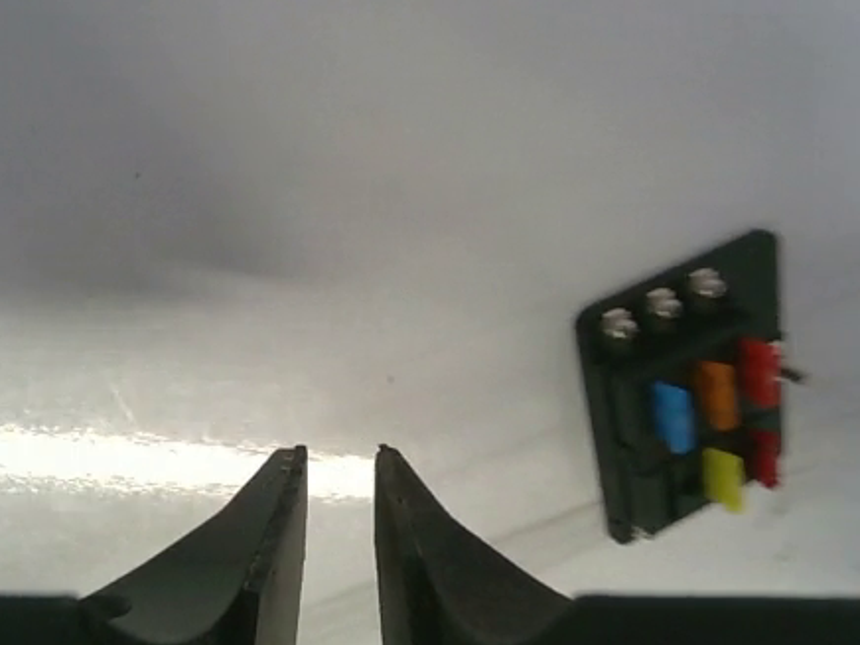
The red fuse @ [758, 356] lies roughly 13.6 cm from the fingertips.
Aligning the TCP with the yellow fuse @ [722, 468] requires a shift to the right.
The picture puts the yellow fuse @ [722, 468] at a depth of 22.0 cm.
